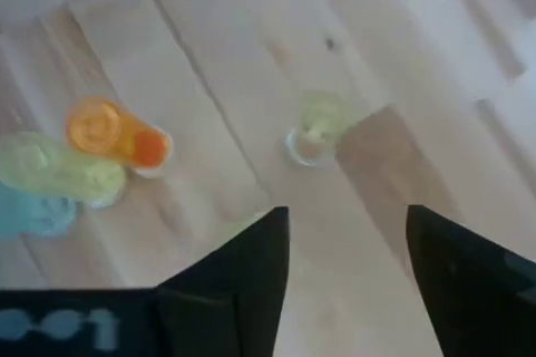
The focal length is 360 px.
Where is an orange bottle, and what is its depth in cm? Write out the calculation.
Pixel: (109, 134)
Edge pixels: (112, 158), (127, 110)
Apparent size = sqrt((127 - 112)^2 + (158 - 110)^2) = 50 px
True size: about 2.1 cm
Depth = focal length * true size / apparent size = 360 * 2.1 / 50 = 15.1 cm
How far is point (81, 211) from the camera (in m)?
0.191
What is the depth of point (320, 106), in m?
0.210
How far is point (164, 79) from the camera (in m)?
0.205
